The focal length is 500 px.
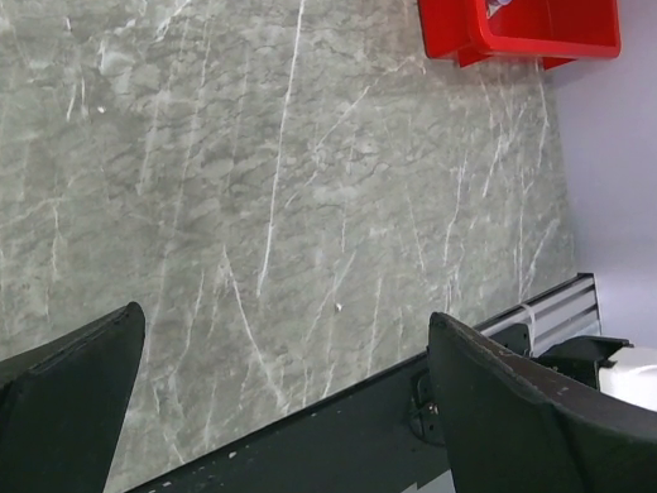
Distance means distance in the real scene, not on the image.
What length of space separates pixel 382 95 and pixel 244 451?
34.1 centimetres

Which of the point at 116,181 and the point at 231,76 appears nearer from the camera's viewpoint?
the point at 116,181

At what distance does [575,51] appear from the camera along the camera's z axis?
0.55 metres

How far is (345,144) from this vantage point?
0.45 meters

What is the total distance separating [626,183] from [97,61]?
636mm

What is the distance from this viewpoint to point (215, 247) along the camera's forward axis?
1.207ft

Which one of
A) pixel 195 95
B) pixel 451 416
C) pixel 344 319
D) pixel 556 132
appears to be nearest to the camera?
pixel 451 416

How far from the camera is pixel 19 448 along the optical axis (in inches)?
3.23

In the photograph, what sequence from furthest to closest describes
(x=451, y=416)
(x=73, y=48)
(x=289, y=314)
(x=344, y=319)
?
1. (x=344, y=319)
2. (x=289, y=314)
3. (x=73, y=48)
4. (x=451, y=416)

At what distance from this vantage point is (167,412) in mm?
341

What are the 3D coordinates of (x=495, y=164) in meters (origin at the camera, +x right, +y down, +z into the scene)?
(0.195, -0.095, 0.589)

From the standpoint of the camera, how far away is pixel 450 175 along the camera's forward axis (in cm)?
53.8

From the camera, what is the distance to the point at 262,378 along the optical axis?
0.39 metres

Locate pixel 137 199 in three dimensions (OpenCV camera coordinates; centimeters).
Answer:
(-13.1, -3.2, 33.3)

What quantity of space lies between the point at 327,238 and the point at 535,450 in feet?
1.17

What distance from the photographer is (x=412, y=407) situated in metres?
0.49

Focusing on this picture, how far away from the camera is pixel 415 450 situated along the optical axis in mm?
488

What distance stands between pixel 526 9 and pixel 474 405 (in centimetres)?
65.6

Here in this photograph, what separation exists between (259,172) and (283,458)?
0.762ft

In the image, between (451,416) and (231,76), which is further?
(231,76)

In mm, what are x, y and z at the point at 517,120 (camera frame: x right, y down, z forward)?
(231, -154, 620)

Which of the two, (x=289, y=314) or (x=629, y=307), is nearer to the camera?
(x=289, y=314)

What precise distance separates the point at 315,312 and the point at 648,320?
0.52m
